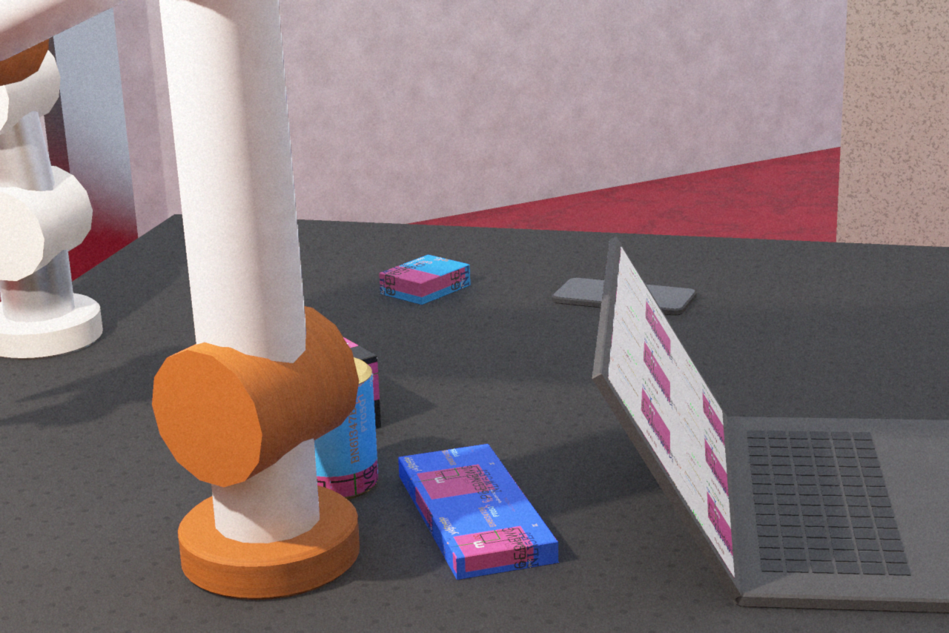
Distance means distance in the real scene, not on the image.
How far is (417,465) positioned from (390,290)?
1.689 ft

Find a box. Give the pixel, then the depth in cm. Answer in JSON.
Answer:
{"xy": [425, 279], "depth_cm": 185.3}

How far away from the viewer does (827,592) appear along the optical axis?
1.180 metres

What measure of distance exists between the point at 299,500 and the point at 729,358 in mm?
595

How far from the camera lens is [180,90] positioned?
112.7 centimetres

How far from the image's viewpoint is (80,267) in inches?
136.03

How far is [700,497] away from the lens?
122.1 centimetres

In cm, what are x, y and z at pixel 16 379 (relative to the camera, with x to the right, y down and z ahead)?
(-48.3, 6.6, 167.3)

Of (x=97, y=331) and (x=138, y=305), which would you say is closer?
(x=97, y=331)

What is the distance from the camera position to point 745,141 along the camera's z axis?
16.252ft

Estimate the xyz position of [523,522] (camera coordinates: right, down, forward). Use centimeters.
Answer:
(3.9, 16.7, 128.4)

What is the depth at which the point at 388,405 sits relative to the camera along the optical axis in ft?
5.159

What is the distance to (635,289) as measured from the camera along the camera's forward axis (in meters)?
1.400

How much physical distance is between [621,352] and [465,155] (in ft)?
10.870

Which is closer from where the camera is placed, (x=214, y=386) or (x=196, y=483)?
(x=214, y=386)

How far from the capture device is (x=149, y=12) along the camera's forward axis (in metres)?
3.959

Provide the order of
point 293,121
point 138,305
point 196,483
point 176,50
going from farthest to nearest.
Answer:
1. point 293,121
2. point 138,305
3. point 196,483
4. point 176,50

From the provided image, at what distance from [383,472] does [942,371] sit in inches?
23.28
